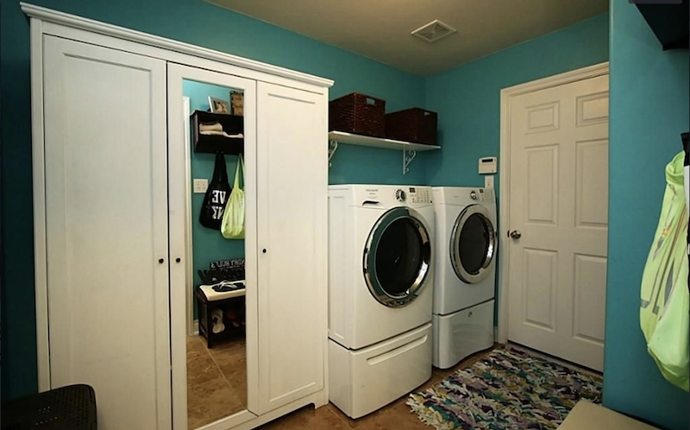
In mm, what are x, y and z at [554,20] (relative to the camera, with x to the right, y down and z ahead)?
(1413, -1314, 2168)

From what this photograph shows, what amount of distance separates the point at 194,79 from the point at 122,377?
1324 millimetres

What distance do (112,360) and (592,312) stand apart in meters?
2.84

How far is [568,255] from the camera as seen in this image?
7.68ft

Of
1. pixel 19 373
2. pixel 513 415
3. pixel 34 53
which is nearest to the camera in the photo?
pixel 34 53

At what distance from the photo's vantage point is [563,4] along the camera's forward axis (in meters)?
1.99

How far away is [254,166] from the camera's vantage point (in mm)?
1610

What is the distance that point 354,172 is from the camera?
268 cm

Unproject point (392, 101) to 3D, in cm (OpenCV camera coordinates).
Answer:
(43, -104, 294)

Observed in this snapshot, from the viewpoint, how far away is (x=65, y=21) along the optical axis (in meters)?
1.17

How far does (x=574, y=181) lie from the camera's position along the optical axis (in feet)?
7.54

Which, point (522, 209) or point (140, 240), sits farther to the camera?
point (522, 209)

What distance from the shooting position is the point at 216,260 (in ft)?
5.20

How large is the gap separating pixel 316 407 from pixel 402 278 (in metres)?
0.92

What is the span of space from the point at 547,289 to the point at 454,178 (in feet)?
3.84

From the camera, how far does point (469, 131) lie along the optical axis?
2.84 metres

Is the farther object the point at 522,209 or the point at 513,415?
the point at 522,209

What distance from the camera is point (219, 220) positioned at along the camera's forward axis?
1582 mm

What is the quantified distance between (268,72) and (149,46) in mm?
521

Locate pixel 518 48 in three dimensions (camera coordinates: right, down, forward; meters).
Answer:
(1.36, -1.30, 2.52)

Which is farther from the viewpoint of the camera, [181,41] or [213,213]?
[181,41]

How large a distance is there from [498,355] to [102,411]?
248 centimetres

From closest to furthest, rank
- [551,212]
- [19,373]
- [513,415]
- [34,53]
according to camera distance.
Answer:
[34,53], [19,373], [513,415], [551,212]
